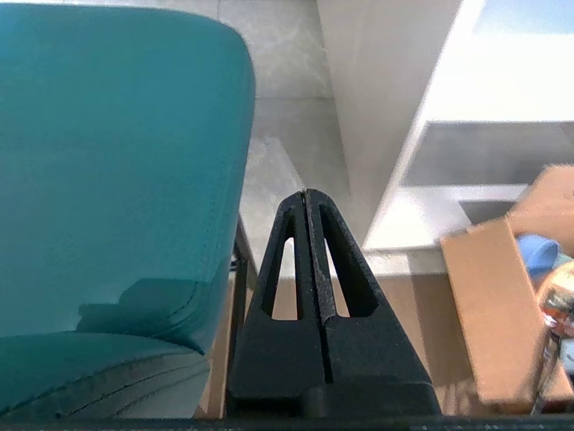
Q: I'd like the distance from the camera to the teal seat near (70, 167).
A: 22.6 cm
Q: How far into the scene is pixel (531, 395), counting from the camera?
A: 58.3 cm
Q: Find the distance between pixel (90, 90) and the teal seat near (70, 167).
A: 6.1 cm
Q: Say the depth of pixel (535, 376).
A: 59.0 cm
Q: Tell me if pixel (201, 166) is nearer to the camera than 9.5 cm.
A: No
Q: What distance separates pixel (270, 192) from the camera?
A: 97.0 cm
